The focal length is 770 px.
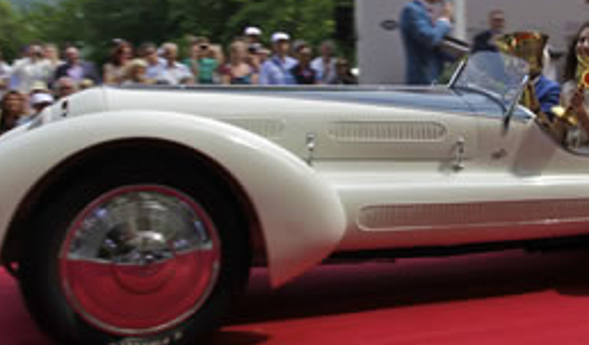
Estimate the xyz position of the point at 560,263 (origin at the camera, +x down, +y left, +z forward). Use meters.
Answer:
(0.49, -1.40, 3.99)

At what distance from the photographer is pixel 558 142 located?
3322 millimetres

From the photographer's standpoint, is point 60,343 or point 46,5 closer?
point 60,343

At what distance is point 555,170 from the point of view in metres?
3.29

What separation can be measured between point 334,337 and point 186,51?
22.1m

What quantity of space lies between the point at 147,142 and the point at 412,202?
1.02 metres

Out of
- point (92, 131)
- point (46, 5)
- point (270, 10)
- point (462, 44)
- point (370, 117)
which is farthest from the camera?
point (46, 5)

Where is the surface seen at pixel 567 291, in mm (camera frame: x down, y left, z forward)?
(543, -1238, 3440)

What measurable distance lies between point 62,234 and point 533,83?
2.07 metres

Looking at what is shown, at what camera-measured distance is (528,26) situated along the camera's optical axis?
43.4 ft

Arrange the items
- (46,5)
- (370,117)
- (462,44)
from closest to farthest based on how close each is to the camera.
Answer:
(370,117) < (462,44) < (46,5)

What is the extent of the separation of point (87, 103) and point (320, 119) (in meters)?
0.83

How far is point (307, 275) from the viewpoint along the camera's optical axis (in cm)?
398

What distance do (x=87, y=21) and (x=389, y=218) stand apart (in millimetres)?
25036

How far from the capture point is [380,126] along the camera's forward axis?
3.07 metres

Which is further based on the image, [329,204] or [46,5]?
[46,5]

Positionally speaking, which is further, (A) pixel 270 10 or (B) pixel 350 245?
(A) pixel 270 10

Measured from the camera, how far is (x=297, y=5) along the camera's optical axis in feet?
78.5

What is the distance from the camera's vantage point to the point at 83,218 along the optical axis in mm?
2538

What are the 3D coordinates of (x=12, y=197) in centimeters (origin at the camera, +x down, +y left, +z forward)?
(7, 83, 247)

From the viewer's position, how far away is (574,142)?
335cm

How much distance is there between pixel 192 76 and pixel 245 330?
5876mm

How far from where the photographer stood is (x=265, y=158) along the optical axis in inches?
102
